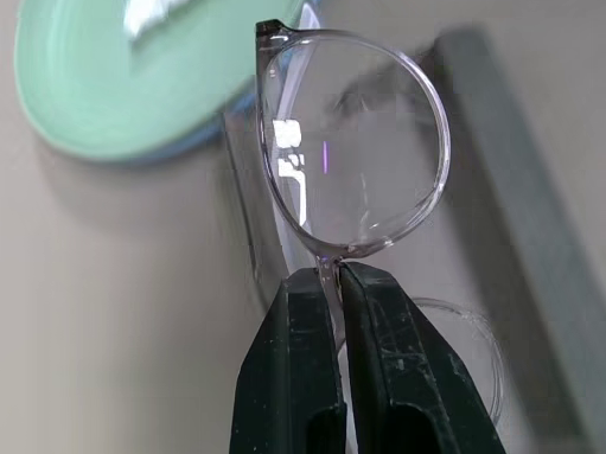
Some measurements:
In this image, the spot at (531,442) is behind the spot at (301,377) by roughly 0.086m.
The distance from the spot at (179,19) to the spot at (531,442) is 0.238m.
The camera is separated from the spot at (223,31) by 0.224m.
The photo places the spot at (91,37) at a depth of 0.258m.
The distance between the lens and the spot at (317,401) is 0.062m.
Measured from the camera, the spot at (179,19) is 0.237m away.
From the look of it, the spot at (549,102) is 0.172m from the camera.
